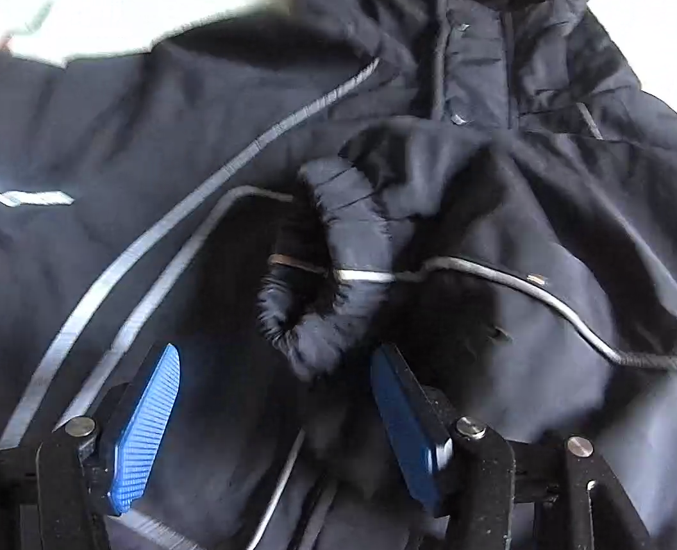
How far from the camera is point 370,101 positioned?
0.625ft

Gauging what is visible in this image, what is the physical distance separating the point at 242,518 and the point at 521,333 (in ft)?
0.40

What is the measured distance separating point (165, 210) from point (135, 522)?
0.15 m

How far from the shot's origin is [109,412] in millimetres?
73

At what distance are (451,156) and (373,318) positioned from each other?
0.07 meters

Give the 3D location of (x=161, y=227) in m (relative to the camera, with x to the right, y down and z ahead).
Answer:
(-0.085, -0.023, 0.176)

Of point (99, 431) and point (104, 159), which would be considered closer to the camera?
point (99, 431)

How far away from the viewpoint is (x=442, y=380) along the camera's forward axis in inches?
4.60

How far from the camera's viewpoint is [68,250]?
0.571 ft

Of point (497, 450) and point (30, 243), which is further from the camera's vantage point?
point (30, 243)

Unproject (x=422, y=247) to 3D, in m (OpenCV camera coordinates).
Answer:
(0.029, -0.009, 0.135)

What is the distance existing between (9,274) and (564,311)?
0.861 feet

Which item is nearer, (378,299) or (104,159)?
(378,299)

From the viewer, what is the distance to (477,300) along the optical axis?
114 mm

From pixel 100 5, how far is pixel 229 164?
0.33 meters

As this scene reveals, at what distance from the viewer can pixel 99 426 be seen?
0.07 metres

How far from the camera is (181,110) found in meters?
0.19

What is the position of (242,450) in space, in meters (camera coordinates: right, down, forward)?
(-0.036, 0.071, 0.144)

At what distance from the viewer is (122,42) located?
0.26 meters

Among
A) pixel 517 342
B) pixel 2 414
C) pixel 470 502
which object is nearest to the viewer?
pixel 470 502

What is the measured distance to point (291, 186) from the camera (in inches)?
6.95

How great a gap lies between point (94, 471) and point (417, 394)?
0.07 metres

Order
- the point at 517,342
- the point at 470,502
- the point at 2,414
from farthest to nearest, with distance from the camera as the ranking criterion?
the point at 2,414
the point at 517,342
the point at 470,502
